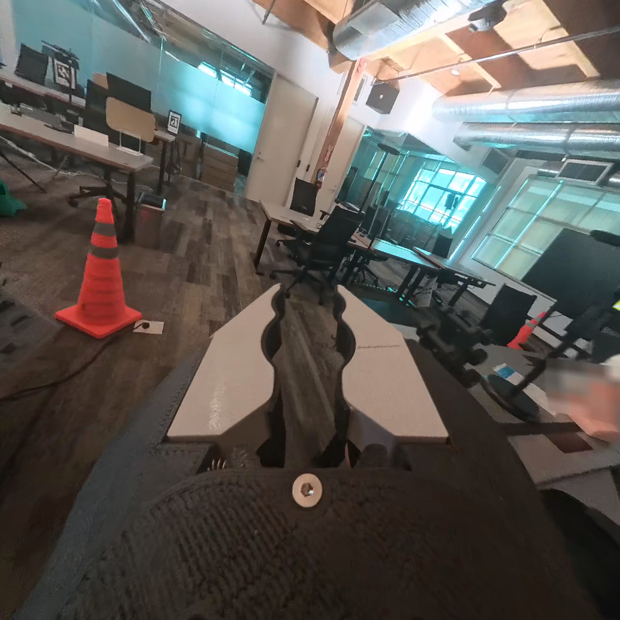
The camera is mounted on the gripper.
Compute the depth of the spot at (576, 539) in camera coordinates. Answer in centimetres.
Around 70.6 cm
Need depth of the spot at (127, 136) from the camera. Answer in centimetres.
Around 236.8 cm
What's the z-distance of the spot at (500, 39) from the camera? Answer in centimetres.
Around 341.9 cm
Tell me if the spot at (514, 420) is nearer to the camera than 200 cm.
Yes
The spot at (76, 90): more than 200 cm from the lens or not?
Yes
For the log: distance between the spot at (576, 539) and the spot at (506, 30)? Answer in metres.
Around 5.109 m
